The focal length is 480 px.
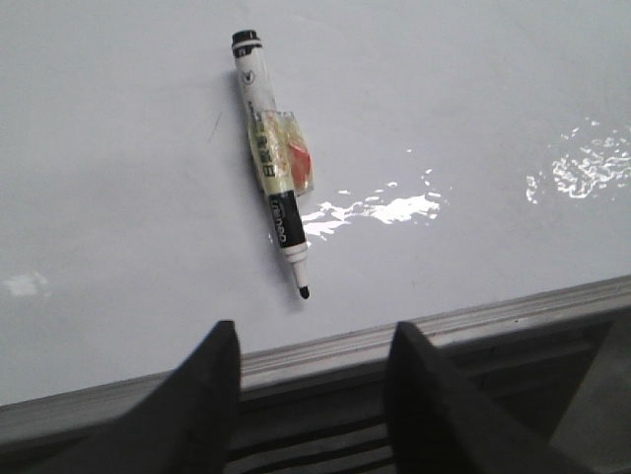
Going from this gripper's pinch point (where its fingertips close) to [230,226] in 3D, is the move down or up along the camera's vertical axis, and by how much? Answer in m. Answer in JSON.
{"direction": "up", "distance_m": 0.028}

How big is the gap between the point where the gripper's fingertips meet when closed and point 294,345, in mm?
160

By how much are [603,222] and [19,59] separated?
33.6 centimetres

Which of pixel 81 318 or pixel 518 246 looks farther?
pixel 518 246

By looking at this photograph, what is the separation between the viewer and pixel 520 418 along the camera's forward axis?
1.606 ft

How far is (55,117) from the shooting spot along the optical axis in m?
0.252

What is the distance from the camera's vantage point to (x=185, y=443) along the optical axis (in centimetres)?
6.8

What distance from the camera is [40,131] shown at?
0.826ft

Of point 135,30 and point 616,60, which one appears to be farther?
point 616,60

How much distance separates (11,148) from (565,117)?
0.305 meters

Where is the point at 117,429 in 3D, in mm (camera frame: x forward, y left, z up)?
(71, 28, -30)

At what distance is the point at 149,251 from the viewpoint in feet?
0.852

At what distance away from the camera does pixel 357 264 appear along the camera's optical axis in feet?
0.899

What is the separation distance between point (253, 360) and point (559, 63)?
0.801ft

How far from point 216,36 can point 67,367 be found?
0.191 m

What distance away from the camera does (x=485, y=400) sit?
0.263ft

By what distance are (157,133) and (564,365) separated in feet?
1.254

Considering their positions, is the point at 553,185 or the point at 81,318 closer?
the point at 81,318

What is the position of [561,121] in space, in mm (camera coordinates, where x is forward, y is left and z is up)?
(288, -144, 56)

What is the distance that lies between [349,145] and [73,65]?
15.0cm

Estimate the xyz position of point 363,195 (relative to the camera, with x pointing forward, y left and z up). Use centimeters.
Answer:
(27.3, -2.7, 1.2)

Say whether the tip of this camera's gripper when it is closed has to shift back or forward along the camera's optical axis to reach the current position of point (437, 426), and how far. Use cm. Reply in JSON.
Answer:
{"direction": "back", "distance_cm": 4.3}

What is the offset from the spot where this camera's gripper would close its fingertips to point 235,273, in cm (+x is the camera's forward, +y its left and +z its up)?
(14.9, 4.4, 0.3)

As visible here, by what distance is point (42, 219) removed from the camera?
0.253 metres

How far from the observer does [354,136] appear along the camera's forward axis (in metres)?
0.272
